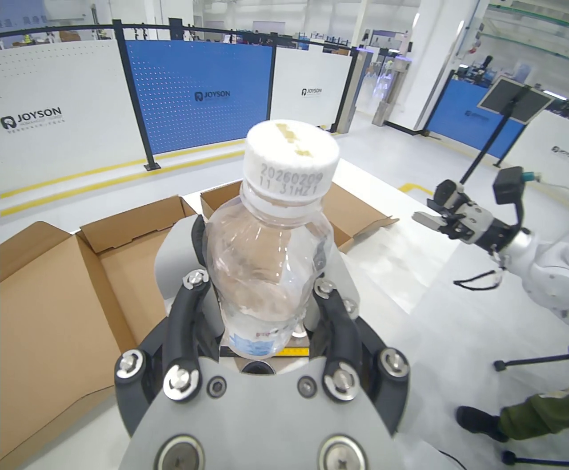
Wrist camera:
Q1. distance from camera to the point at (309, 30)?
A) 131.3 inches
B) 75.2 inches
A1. A

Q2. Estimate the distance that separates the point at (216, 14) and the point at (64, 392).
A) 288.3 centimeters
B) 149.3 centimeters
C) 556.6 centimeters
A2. A

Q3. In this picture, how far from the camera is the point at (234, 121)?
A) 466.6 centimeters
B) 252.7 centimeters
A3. B

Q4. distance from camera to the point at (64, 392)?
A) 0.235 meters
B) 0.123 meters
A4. A

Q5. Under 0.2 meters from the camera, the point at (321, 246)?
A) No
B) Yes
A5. B

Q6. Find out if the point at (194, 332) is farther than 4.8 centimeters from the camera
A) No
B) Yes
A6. B

